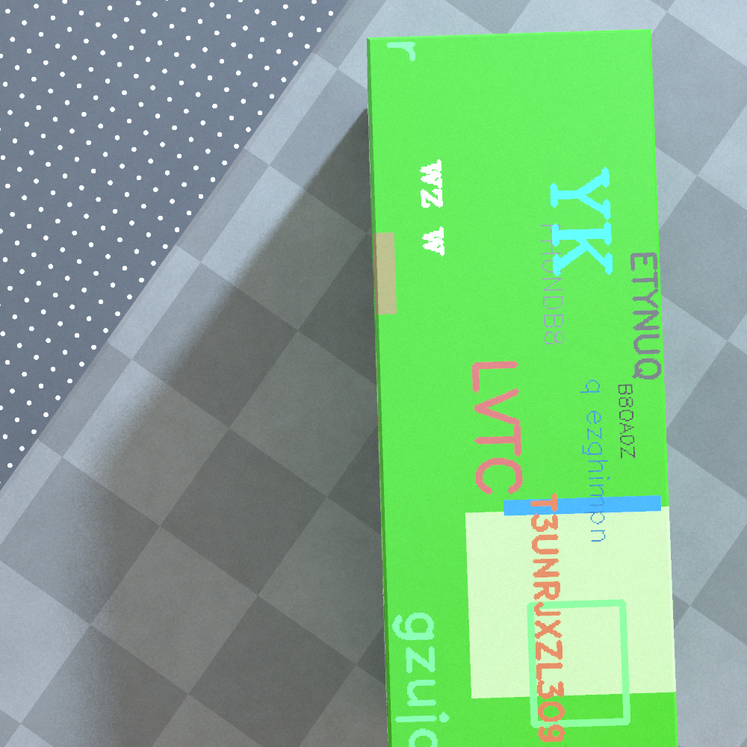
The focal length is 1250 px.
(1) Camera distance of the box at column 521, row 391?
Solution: Looking through the camera, the box at column 521, row 391 is about 310 mm away.
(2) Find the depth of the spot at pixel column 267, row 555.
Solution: From the viewpoint of this photo, the spot at pixel column 267, row 555 is 379 mm away.
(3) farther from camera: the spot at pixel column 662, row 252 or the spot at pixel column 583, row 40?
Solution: For the spot at pixel column 662, row 252 versus the spot at pixel column 583, row 40, the deeper object is the spot at pixel column 662, row 252.
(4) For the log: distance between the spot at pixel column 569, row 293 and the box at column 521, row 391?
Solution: The distance separating the spot at pixel column 569, row 293 and the box at column 521, row 391 is roughly 27 mm.
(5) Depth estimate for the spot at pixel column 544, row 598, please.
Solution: The spot at pixel column 544, row 598 sits 309 mm from the camera.
